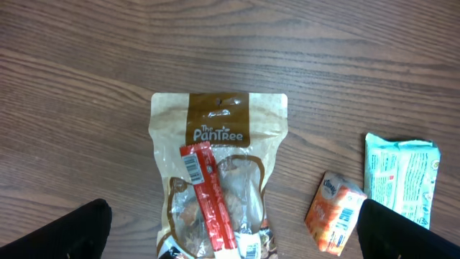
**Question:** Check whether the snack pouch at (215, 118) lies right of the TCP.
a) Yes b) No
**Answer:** b

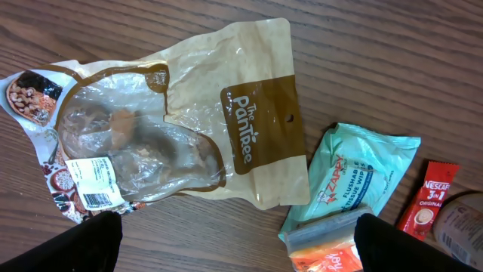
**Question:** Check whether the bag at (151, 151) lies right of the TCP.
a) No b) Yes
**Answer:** a

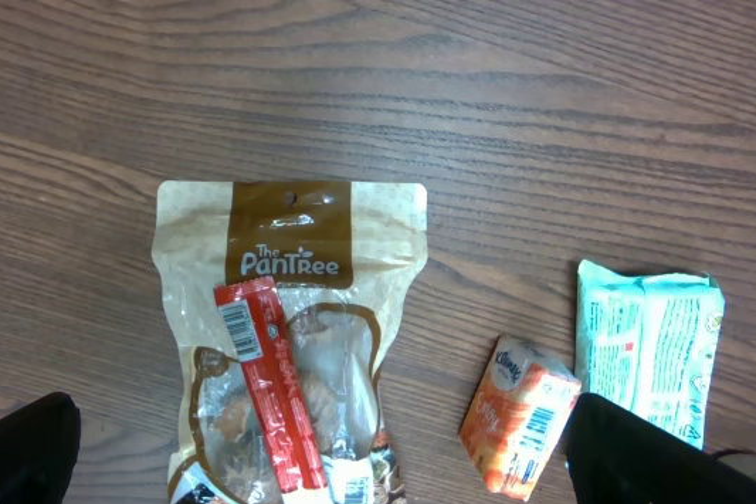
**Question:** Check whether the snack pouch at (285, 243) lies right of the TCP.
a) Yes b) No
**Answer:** b

